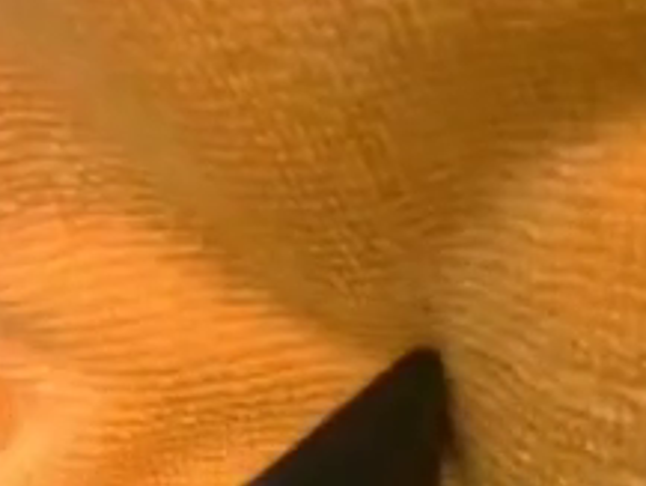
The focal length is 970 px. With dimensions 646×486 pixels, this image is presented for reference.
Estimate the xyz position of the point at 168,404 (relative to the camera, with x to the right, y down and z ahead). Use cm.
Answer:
(-1.9, 2.0, 12.6)

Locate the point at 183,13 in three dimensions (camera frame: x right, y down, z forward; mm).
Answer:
(-14, -24, 103)

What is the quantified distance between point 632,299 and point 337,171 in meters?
0.036

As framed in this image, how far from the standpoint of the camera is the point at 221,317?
4.81 inches

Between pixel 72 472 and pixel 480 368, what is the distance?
62 mm

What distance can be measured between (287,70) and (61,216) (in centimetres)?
4.1

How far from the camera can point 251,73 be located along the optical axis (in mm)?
104

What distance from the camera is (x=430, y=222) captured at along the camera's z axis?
10.4 centimetres

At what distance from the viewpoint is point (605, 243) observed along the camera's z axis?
8.7cm

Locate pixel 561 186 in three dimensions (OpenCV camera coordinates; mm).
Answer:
(23, -5, 91)

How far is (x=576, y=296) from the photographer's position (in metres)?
0.089

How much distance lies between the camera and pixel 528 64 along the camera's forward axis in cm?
9.0

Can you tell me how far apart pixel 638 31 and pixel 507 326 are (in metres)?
0.032

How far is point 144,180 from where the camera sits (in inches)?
4.76

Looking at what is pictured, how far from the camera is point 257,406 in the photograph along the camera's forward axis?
0.123 meters

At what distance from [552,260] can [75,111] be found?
0.061 m

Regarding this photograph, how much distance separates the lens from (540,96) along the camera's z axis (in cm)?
9.1
